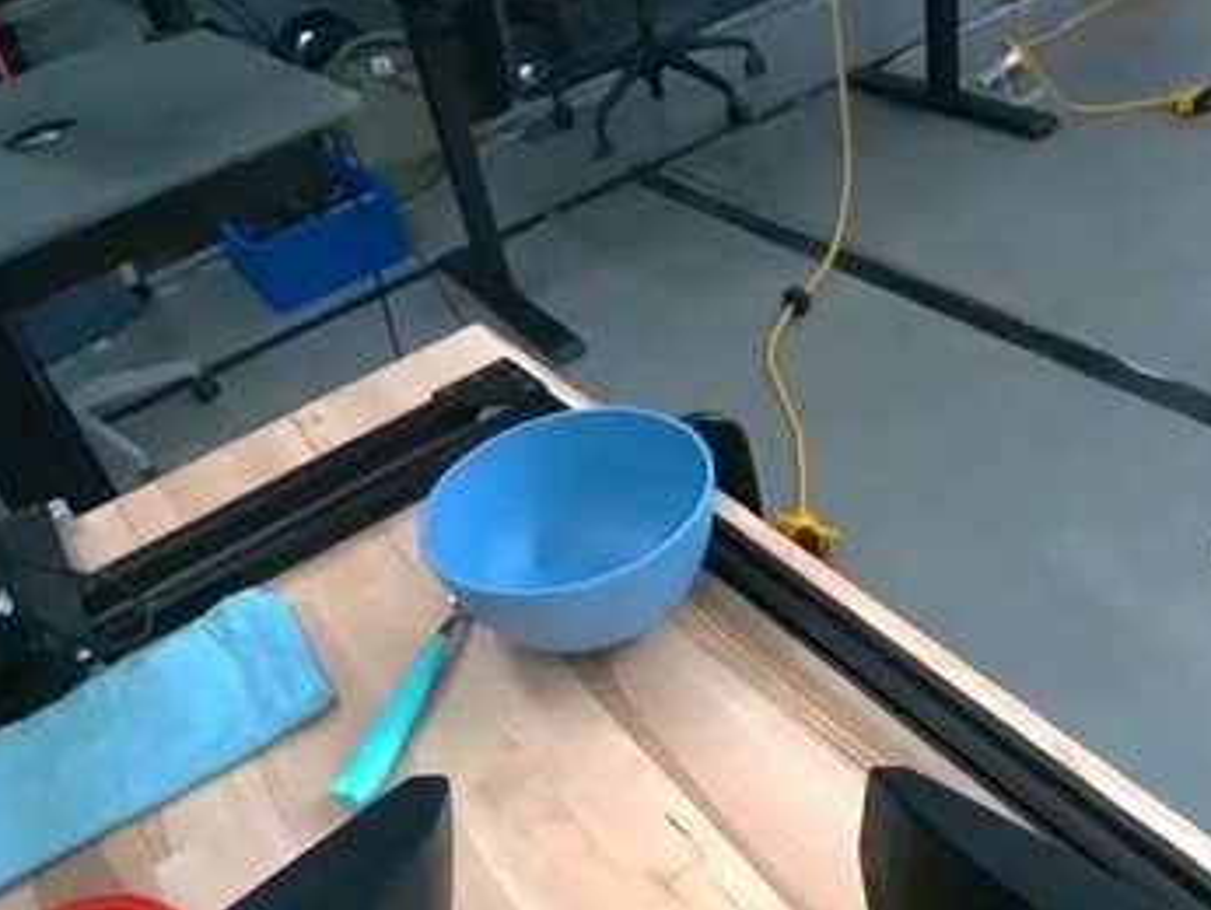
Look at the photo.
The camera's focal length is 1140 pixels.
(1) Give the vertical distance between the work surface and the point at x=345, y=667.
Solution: 0.000 metres.
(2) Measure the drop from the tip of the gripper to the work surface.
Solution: 0.311 metres.
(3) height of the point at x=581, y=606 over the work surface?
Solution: 0.051 metres.
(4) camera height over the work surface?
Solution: 0.399 metres.
